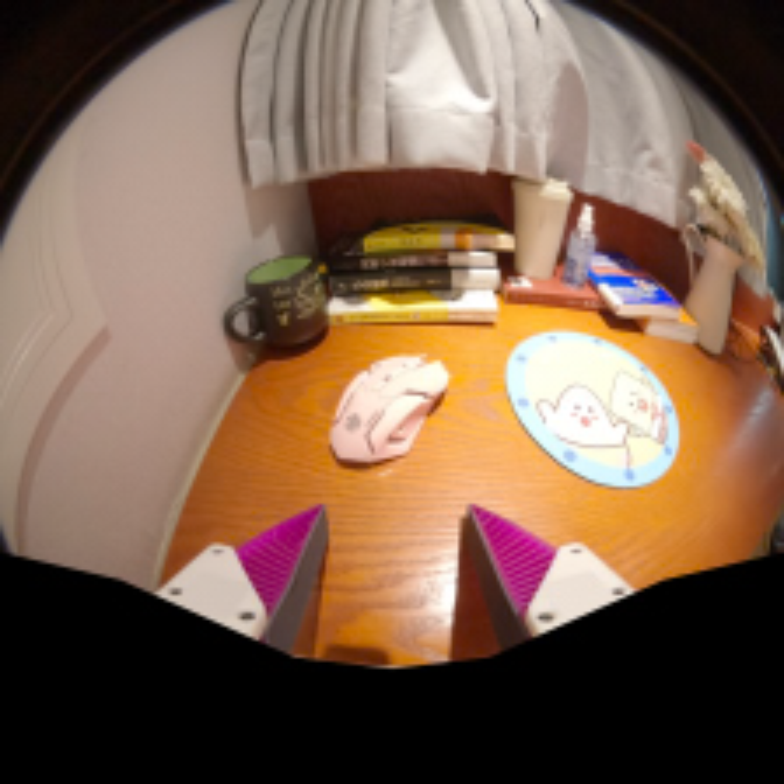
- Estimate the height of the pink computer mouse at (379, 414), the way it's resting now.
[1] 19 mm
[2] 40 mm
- [2]
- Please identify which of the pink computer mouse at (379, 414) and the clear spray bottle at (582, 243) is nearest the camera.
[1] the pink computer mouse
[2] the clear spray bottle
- [1]
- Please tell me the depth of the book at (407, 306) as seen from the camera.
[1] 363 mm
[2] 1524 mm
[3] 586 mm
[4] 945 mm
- [1]
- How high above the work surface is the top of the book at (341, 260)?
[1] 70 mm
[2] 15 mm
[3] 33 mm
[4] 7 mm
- [1]
